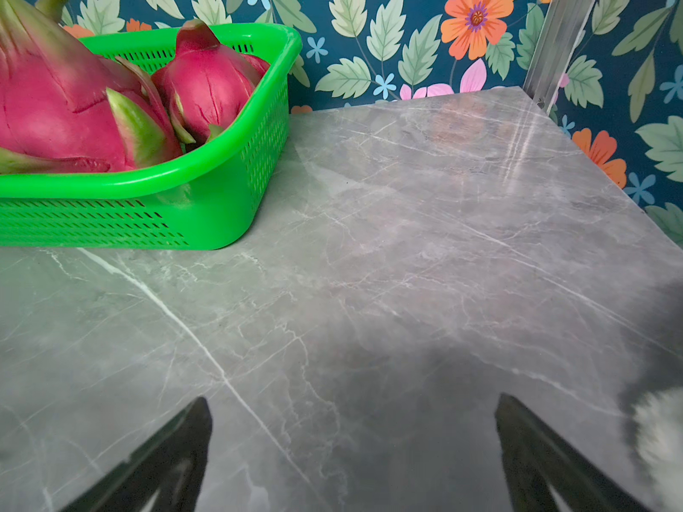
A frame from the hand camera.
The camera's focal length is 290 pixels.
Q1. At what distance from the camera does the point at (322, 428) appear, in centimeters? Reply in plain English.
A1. Measured from the camera, the point at (322, 428) is 16.5 cm away.

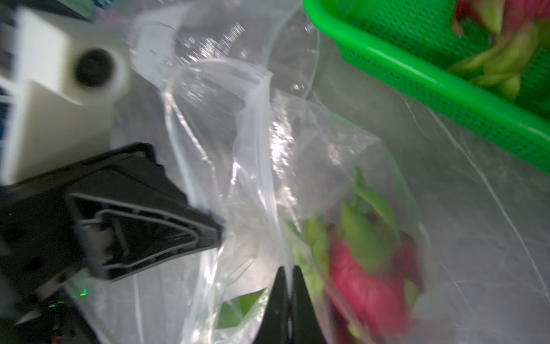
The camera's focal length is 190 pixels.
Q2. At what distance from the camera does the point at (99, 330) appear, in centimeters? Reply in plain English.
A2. Measured from the camera, the point at (99, 330) is 31.1 cm away.

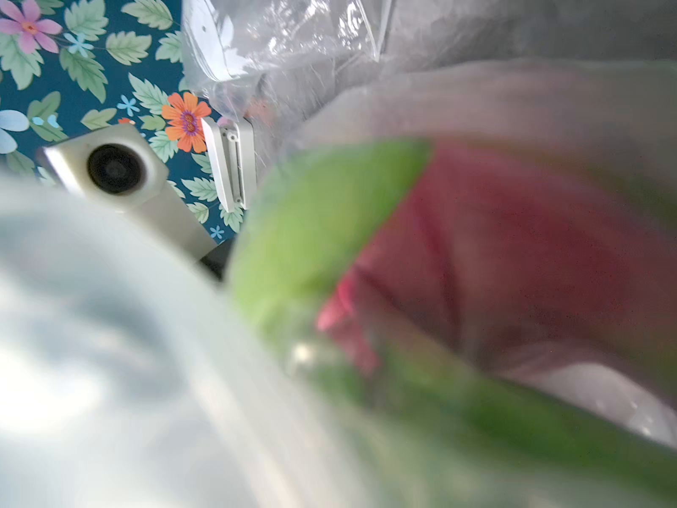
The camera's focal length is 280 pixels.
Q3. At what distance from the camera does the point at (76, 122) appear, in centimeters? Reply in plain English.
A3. Measured from the camera, the point at (76, 122) is 50.9 cm away.

